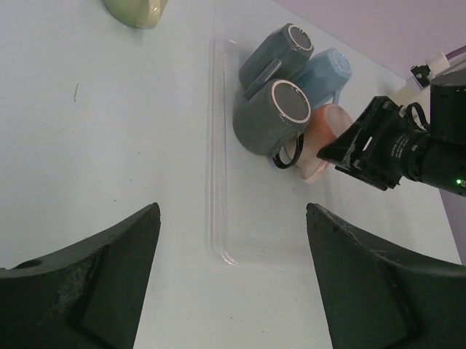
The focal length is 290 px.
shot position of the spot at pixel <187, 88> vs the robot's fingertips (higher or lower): Higher
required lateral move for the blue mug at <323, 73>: Right
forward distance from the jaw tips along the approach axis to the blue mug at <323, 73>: 34.7 centimetres
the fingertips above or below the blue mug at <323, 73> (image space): Below
